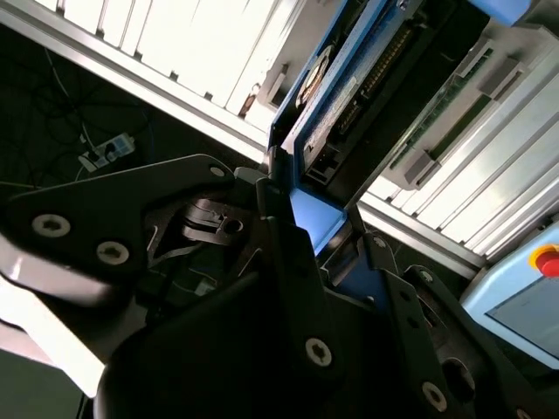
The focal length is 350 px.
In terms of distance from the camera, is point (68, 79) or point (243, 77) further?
point (68, 79)

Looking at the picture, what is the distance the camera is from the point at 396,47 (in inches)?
4.35

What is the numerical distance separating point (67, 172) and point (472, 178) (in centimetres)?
145.8

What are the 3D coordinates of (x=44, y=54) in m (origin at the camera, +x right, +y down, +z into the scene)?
(-0.795, -0.521, 1.160)

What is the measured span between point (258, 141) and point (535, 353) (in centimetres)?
49.4

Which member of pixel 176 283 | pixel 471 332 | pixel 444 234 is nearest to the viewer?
pixel 471 332

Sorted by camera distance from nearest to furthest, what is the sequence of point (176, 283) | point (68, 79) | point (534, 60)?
point (534, 60), point (68, 79), point (176, 283)

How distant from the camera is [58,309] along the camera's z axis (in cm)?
6.4

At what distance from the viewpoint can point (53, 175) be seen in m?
1.39

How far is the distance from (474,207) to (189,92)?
0.35 meters

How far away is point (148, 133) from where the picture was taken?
127.8cm

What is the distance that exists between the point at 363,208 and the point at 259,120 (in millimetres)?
165

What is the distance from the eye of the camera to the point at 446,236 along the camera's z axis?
43.8cm

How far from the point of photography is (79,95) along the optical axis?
1222 millimetres

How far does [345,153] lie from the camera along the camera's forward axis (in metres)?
0.13

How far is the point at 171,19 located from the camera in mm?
329

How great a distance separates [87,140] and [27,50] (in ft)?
1.11

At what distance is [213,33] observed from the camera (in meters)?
0.33

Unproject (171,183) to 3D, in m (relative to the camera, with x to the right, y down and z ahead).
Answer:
(-0.029, -0.007, 0.095)

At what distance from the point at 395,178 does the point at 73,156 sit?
1346 millimetres

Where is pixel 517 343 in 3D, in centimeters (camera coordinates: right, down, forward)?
(33.7, 19.2, 48.2)

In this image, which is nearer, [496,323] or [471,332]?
[471,332]
